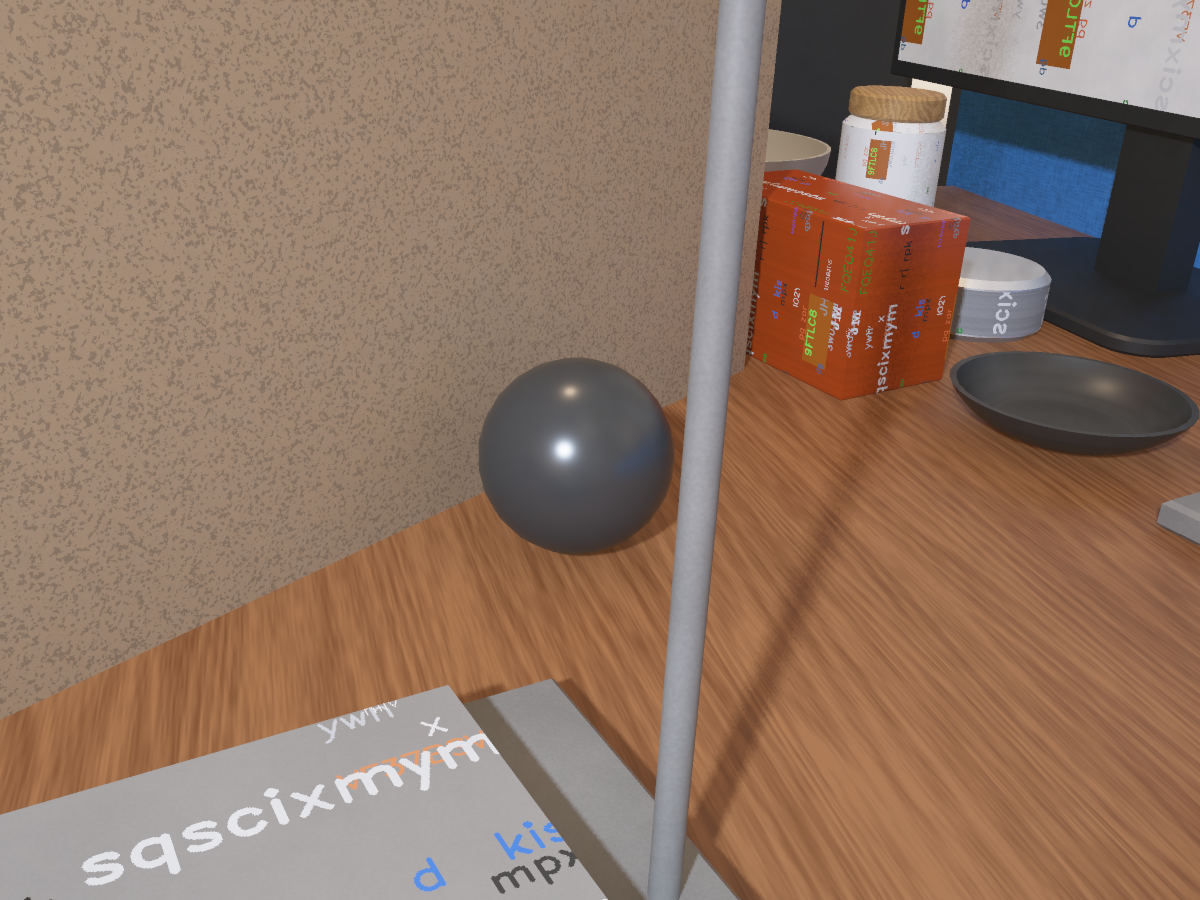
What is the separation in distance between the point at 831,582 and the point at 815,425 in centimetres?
13.9

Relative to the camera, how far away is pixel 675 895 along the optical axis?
235mm

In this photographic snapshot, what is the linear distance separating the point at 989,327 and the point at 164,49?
0.469 metres

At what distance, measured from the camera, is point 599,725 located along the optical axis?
30.8cm

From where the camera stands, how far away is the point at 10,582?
29.0cm

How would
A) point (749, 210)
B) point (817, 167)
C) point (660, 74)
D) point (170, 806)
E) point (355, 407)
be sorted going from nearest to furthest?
point (170, 806), point (355, 407), point (660, 74), point (749, 210), point (817, 167)

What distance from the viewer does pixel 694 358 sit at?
188mm

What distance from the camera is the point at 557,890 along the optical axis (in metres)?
0.221

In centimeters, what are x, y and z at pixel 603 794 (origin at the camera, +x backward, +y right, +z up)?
(-26.6, 0.1, -8.0)

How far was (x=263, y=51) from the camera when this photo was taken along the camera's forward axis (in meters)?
0.304

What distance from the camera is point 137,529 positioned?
0.316m

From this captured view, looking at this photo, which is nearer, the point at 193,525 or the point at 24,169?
the point at 24,169

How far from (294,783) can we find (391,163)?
0.192m

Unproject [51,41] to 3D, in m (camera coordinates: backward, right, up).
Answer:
(-0.260, -0.126, 0.094)

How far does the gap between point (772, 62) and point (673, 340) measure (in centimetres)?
13.2

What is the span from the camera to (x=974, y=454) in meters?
0.487

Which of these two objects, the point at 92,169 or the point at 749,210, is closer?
the point at 92,169
